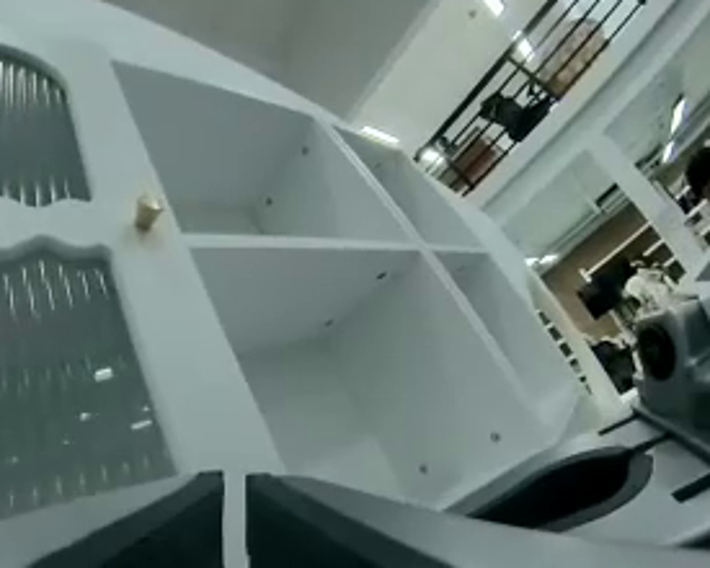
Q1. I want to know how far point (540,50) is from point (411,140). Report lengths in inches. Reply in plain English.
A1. The direct distance between point (540,50) and point (411,140) works out to 87.4 inches.

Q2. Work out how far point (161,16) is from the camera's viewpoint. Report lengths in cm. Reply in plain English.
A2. Looking through the camera, point (161,16) is about 332.4 centimetres away.

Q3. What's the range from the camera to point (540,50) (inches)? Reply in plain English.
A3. Along the camera's viewing axis, point (540,50) is 165.8 inches out.

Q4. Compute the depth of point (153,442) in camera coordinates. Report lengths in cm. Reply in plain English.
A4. In camera coordinates, point (153,442) has a depth of 16.9 centimetres.

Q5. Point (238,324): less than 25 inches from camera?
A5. Yes

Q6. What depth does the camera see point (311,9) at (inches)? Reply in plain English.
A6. Seen from the camera, point (311,9) lies at a depth of 166.7 inches.

